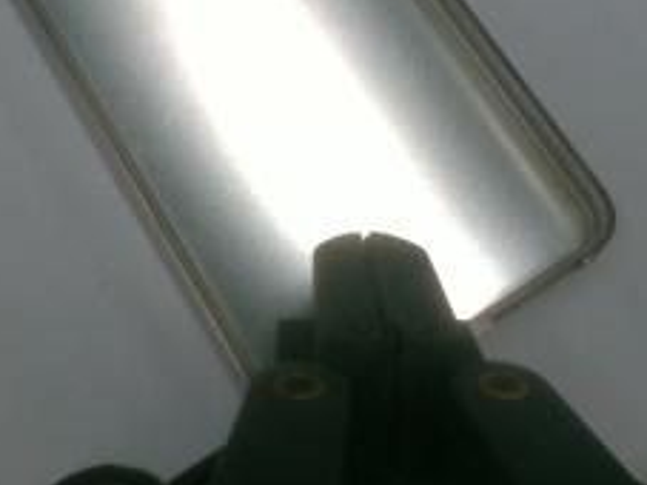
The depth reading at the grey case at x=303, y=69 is 0.14 meters.
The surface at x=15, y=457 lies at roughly 0.12 meters from the camera.
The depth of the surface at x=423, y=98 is 0.14 meters.
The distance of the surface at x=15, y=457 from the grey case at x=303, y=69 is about 0.10 meters.
